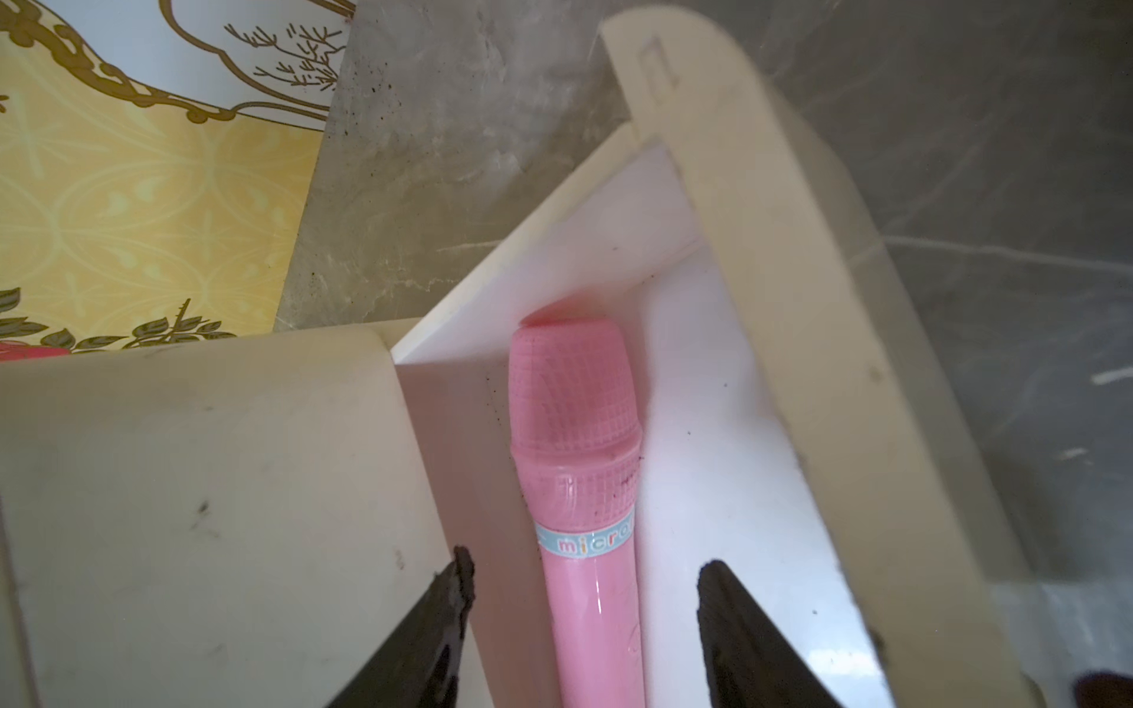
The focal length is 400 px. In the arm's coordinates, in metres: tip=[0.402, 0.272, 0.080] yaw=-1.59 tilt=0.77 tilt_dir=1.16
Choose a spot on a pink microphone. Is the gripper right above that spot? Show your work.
Pink microphone: pixel (576, 428)
Where the gripper would land: (706, 473)
Offset right in the picture ≈ -0.029 m
Offset up in the picture ≈ 0.019 m
Picture right, in the arm's axes = (cos(yaw), sin(yaw)) = (cos(-1.59), sin(-1.59)) = (-0.019, -1.000)
Picture up, in the arm's axes = (-sin(yaw), cos(yaw)) = (1.000, -0.019)
Move = offset right × picture right + offset up × picture up = -0.029 × (-0.019, -1.000) + 0.019 × (1.000, -0.019) = (0.020, 0.029) m
Target = tip + move = (0.402, 0.272) + (0.020, 0.029) = (0.422, 0.301) m
Length of the move = √(0.020² + 0.029²) = 0.035 m
Lined up (within 0.02 m)? 0.035 ≥ 0.02, so no
